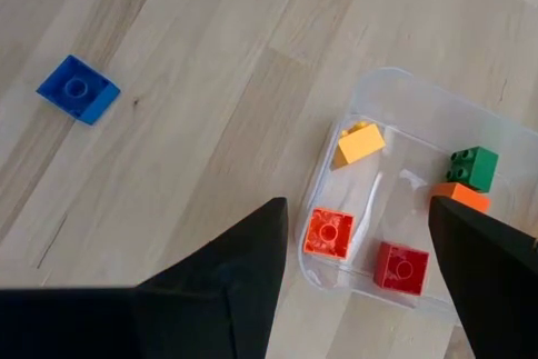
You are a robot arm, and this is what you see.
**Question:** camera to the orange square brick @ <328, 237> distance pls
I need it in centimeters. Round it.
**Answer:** 26 cm

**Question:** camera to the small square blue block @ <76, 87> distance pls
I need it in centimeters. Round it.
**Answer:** 24 cm

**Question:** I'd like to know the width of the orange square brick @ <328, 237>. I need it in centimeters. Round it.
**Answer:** 3 cm

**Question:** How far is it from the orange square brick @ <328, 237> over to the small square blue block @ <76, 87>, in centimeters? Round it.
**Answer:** 20 cm

